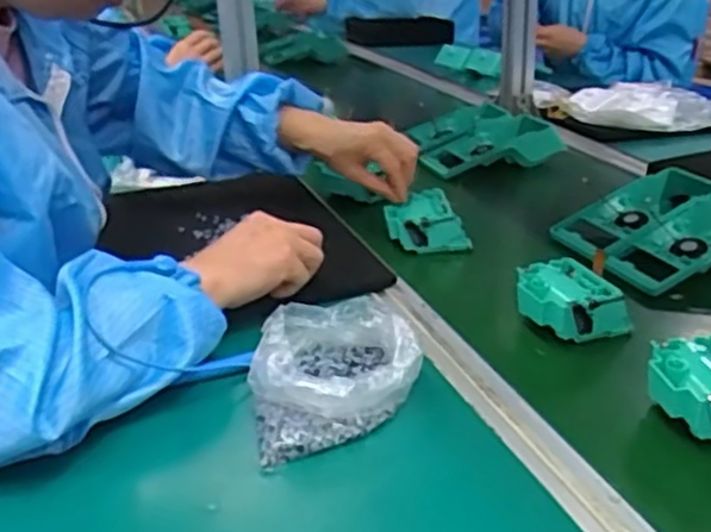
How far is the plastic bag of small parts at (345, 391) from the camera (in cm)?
52.4
